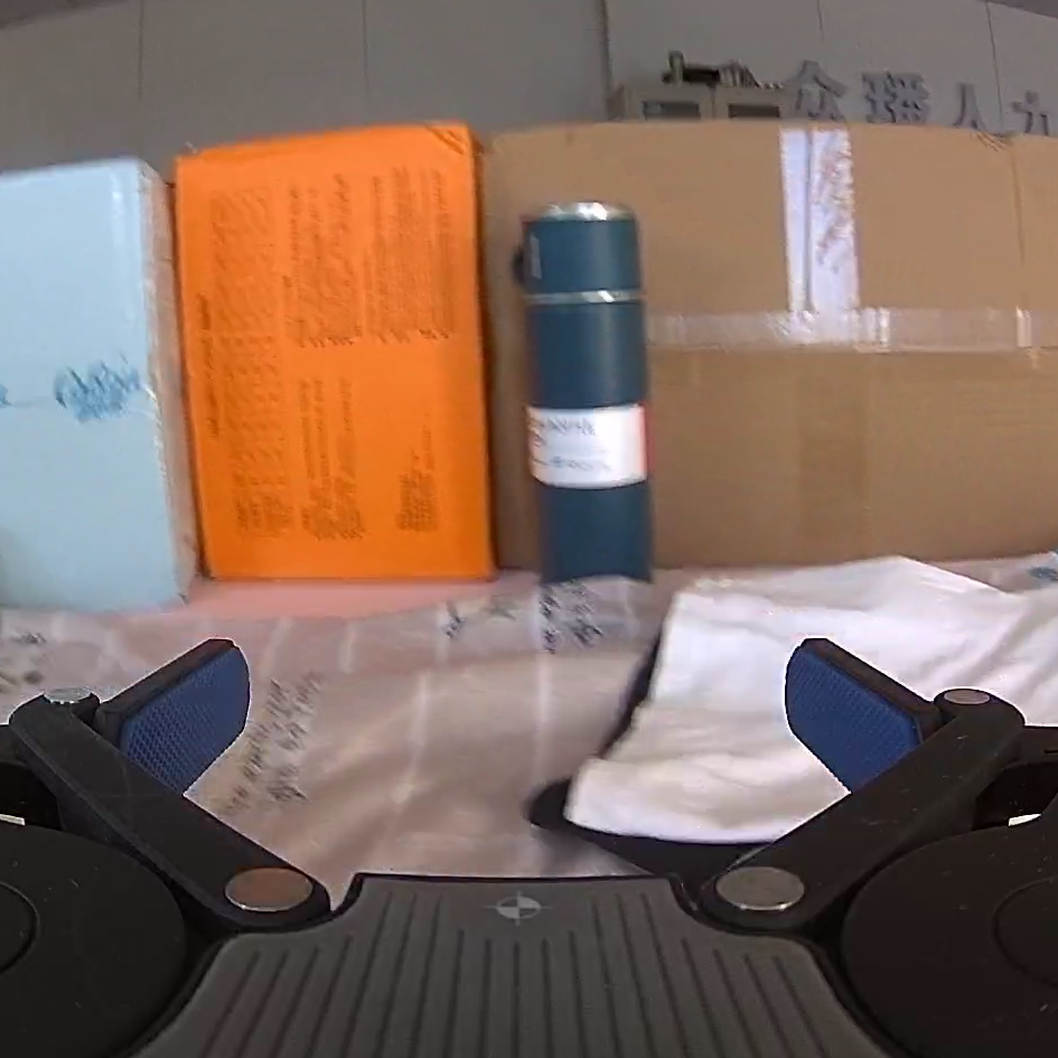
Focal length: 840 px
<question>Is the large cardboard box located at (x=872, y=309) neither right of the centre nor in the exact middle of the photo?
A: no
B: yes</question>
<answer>A</answer>
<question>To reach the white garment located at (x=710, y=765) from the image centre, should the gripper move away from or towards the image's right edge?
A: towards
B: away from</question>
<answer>A</answer>
